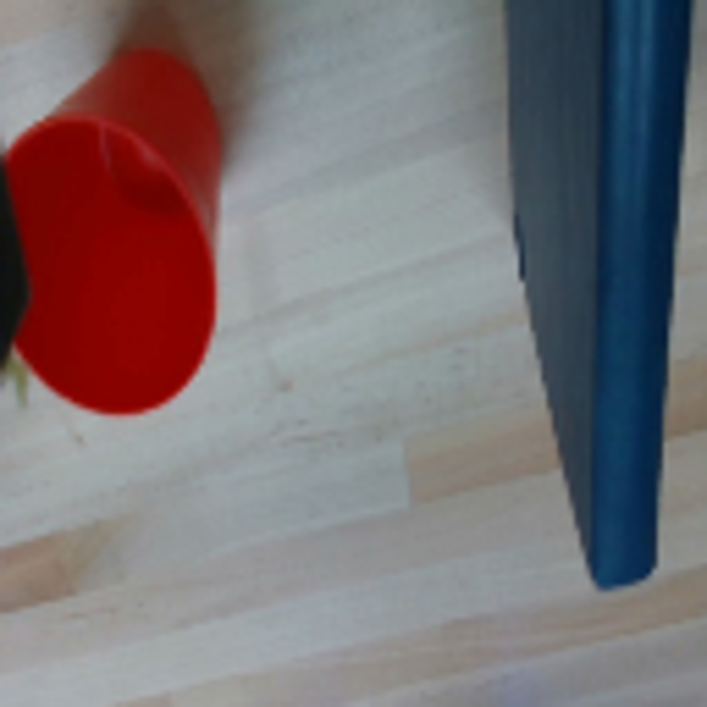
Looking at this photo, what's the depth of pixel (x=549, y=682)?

16.5 inches

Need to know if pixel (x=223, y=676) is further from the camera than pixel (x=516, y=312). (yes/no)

yes

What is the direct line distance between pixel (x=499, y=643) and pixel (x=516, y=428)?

4.6 inches

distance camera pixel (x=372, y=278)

12.3 inches

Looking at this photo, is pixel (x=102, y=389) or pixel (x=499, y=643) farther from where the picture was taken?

pixel (x=499, y=643)

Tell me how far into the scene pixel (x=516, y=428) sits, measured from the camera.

13.6 inches

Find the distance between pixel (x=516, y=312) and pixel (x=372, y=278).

2.7 inches

